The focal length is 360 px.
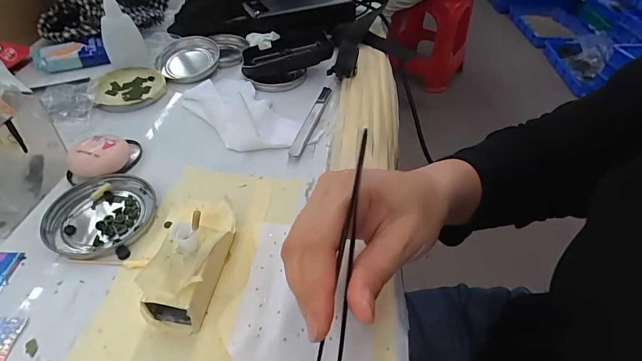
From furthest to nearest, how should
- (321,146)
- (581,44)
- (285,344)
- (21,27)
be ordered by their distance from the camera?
(581,44) → (21,27) → (321,146) → (285,344)

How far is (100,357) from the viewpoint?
0.215 metres

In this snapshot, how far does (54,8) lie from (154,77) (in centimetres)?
21.0

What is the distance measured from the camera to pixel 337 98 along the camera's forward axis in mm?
419

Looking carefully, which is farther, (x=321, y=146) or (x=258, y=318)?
(x=321, y=146)

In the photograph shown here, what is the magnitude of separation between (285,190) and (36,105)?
0.208 meters

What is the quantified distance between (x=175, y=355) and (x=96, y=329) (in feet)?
0.178

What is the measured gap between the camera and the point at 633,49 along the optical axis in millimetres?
1492

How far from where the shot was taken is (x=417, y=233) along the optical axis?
20.6 cm

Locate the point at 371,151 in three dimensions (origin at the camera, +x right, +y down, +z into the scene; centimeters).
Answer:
(4.9, -2.9, 35.5)

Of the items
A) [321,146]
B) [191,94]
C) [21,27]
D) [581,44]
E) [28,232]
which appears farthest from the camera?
[581,44]

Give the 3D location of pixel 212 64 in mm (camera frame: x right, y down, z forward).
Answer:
(-138, -148, 454)

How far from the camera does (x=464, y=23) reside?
1806 millimetres

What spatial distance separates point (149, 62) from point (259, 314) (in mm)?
363

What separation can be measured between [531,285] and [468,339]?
0.159 meters

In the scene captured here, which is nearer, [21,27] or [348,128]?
[348,128]

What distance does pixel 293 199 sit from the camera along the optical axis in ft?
1.011

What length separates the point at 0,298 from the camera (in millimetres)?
237

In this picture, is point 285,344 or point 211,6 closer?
point 285,344

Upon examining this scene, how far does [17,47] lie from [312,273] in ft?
1.649

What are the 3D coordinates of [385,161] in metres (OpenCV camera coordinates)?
(0.063, -0.019, 0.354)

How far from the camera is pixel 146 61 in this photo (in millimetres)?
448

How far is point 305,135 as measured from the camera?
1.183 ft
